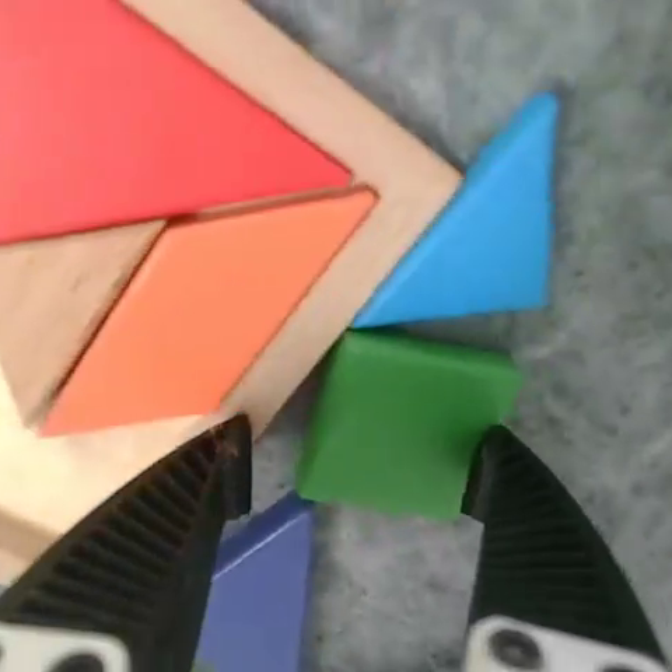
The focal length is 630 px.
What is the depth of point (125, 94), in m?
0.094
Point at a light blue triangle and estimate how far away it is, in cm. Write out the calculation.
Location: (476, 226)
Opposite edges: (448, 205), (548, 279)
Size in pixels = sqrt((548 - 448)^2 + (279 - 205)^2) = 124 px
Physical size: about 2.2 cm
Distance = focal length * physical size / size in pixels = 630 * 2.2 / 124 = 11.2 cm
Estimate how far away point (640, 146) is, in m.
0.108
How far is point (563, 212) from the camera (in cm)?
11.3
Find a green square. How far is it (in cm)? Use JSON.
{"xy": [406, 422], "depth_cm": 12.2}
